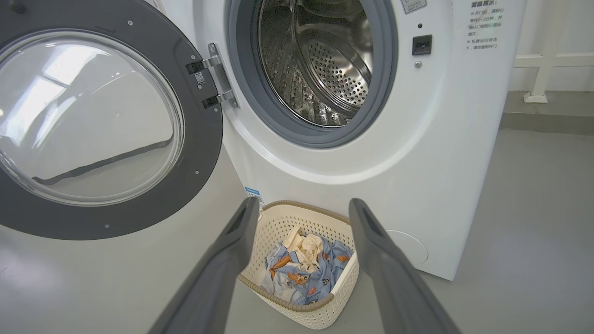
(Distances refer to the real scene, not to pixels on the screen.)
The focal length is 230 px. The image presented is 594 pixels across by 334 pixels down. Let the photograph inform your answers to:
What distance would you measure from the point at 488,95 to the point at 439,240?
0.854 feet

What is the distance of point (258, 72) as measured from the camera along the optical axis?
20.00 inches

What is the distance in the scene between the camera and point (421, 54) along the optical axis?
274 millimetres

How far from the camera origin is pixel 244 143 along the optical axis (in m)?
0.575

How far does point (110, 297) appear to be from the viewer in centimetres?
62.1

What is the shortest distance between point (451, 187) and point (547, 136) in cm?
82.6

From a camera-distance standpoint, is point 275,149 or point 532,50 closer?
point 275,149

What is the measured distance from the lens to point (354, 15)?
58.2 cm

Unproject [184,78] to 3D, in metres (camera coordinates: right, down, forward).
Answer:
(-0.215, -0.170, 0.437)

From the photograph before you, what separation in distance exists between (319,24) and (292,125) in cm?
33.3

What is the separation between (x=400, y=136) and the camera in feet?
1.135

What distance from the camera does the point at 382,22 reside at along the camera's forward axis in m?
0.280

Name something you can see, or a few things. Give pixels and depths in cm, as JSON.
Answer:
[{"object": "white front-loading washing machine", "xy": [441, 153], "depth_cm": 31.2}]

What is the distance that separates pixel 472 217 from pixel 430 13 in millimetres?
285

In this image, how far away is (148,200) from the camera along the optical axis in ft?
1.539

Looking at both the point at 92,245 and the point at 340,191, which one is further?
the point at 92,245

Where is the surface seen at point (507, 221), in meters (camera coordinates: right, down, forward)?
(0.517, 0.135, 0.543)
